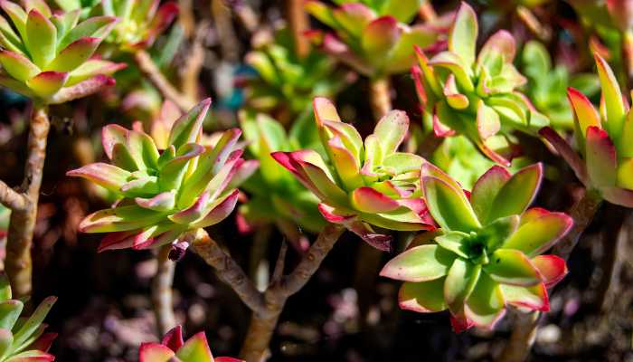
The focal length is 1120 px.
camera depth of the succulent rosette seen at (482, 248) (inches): 20.8
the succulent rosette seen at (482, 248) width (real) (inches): 3.3
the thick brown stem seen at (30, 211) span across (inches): 0.5
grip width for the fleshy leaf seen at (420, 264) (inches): 0.6
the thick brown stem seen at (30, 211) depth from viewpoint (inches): 22.9
